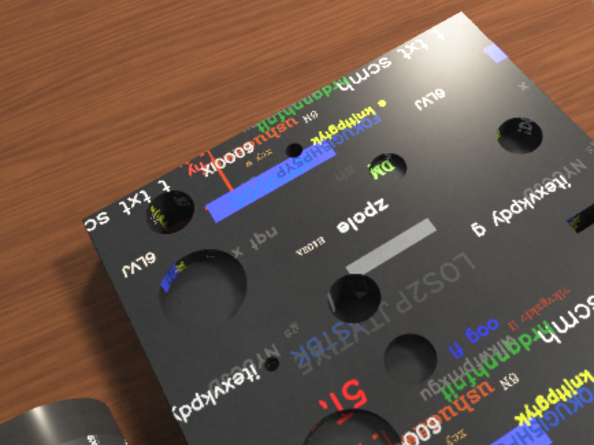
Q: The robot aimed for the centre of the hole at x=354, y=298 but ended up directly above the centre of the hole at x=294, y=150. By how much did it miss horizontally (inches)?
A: 3 inches.
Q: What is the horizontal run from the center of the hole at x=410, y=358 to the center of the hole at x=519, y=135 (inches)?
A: 4 inches.
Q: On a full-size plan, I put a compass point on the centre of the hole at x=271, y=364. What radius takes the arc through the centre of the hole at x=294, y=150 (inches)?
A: 4 inches.
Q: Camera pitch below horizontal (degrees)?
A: 59 deg.
